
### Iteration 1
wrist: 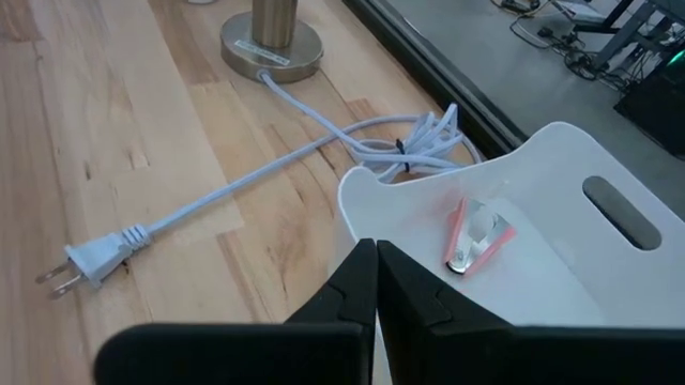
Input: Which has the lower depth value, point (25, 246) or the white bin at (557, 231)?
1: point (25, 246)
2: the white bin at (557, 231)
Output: 1

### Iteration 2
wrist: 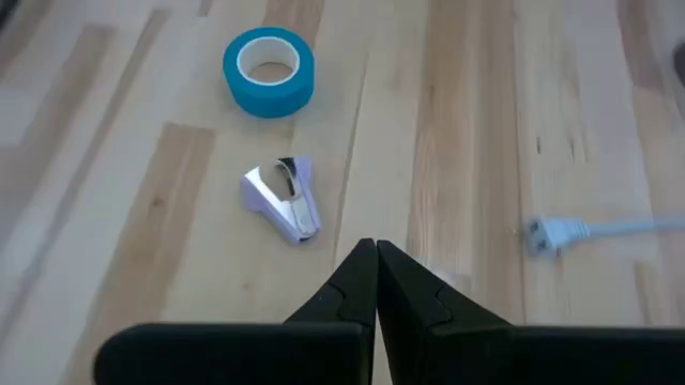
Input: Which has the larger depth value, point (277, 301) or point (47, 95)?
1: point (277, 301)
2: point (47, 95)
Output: 2

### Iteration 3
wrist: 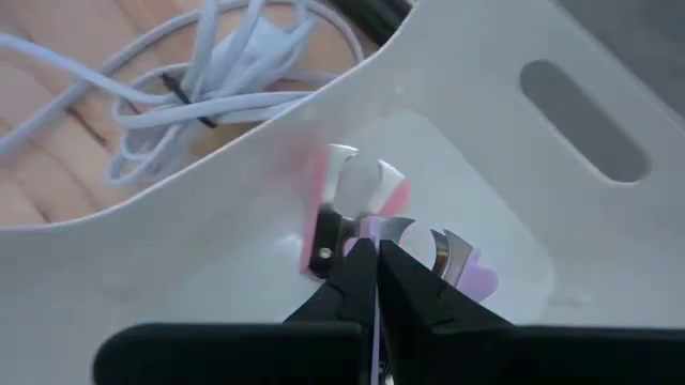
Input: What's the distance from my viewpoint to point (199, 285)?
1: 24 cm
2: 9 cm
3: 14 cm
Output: 3
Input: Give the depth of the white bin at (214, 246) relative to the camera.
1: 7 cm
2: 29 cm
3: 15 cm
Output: 3
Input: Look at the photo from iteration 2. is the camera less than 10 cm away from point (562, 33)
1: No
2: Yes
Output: 1
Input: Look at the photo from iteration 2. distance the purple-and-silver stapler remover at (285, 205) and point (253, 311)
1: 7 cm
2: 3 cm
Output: 1

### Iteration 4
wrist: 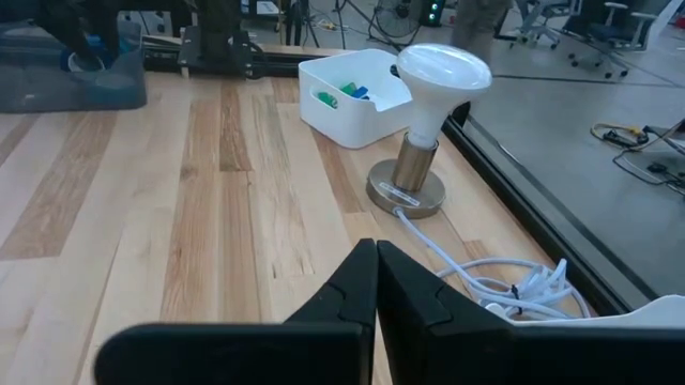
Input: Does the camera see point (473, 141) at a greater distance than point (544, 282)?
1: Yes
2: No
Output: 1
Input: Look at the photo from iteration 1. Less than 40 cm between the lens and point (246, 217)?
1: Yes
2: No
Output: 1
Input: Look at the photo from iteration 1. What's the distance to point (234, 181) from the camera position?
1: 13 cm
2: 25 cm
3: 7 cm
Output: 2
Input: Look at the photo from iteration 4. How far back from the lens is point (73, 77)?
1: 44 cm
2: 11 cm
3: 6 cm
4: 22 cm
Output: 1
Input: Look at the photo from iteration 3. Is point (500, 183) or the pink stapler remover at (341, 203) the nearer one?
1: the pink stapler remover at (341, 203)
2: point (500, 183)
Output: 1
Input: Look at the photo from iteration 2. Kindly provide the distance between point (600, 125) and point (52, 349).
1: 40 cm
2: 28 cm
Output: 1
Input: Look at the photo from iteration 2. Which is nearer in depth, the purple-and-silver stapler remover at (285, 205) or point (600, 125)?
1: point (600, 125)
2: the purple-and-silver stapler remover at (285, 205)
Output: 2
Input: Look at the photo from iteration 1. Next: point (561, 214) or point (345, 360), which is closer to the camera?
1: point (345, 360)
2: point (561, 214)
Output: 1
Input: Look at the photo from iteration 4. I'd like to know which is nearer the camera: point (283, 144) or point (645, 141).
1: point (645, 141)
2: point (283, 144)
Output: 2
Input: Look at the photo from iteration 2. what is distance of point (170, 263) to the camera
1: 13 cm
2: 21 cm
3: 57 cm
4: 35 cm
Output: 2
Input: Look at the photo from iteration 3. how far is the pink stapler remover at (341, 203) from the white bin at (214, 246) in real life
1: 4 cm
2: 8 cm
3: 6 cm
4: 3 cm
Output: 3
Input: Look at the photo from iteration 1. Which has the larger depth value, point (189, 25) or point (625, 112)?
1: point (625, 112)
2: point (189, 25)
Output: 1
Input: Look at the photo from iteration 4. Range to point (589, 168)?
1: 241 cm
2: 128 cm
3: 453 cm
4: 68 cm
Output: 1
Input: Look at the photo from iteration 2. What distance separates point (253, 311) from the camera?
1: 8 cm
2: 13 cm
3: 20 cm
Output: 3
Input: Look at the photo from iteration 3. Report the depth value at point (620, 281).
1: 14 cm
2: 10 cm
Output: 1
